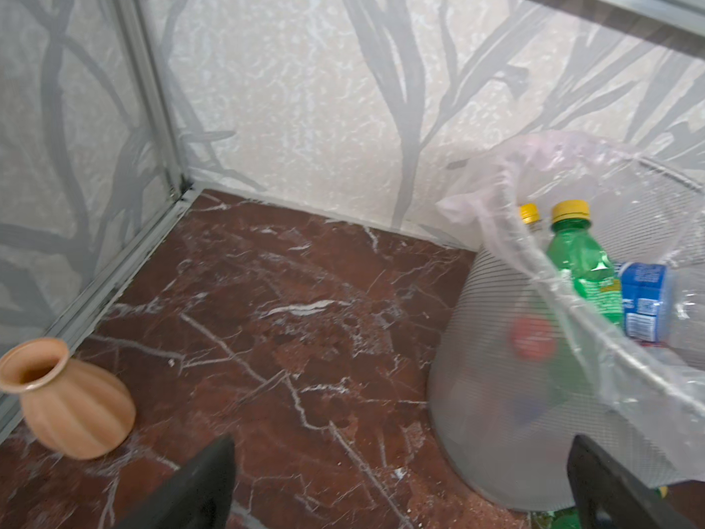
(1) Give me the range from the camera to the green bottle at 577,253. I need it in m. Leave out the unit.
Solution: 0.273
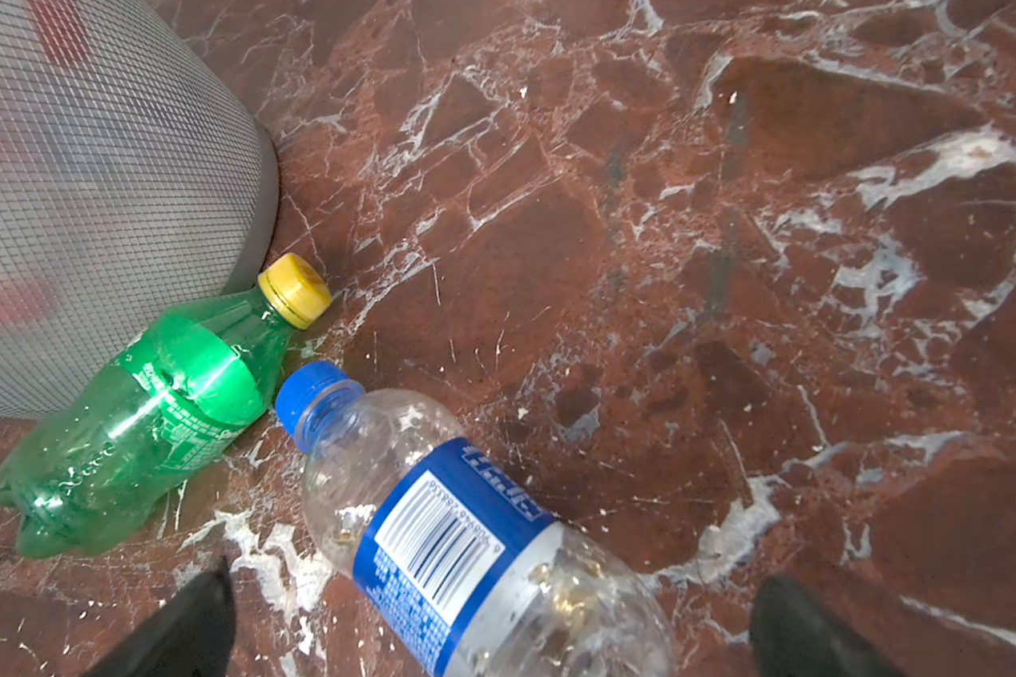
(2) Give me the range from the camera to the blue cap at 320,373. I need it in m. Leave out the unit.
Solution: 0.212
